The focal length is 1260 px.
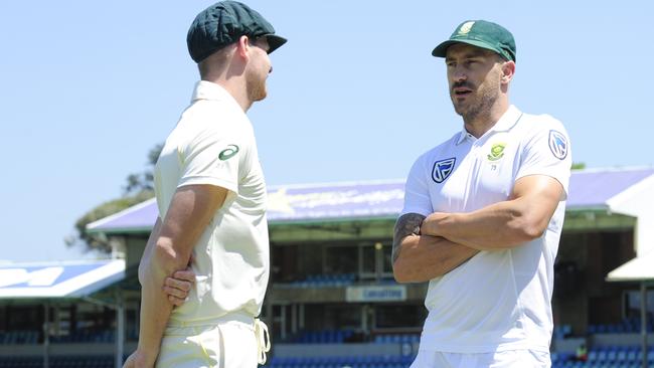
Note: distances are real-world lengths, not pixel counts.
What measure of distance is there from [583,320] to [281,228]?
8.14 meters

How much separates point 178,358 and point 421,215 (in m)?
1.54

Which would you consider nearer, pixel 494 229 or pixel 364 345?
pixel 494 229

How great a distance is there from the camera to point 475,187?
196 inches

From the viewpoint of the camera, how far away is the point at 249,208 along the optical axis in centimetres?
400

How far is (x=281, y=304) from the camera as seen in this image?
3328 cm

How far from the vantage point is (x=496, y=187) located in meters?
4.91

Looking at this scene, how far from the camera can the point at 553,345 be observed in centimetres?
2861

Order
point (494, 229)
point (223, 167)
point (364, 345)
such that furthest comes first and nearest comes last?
point (364, 345), point (494, 229), point (223, 167)

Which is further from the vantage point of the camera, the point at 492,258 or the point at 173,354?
the point at 492,258

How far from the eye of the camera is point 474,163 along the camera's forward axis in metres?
5.00

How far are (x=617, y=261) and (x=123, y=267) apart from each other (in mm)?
12412

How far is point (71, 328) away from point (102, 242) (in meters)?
35.5

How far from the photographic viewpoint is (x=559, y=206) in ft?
16.3

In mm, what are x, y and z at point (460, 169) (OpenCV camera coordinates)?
(537, -59, 5051)

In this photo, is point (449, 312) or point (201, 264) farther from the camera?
point (449, 312)

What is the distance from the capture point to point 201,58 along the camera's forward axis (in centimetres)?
416

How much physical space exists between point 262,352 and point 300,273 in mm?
30056

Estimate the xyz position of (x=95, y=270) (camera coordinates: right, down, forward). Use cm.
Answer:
(-600, 225, 3247)

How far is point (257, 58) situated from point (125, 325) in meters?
33.1

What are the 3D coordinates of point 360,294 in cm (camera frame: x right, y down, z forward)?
(85, 278, 3167)

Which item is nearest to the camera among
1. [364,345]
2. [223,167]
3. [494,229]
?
[223,167]

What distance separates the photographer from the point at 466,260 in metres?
4.90
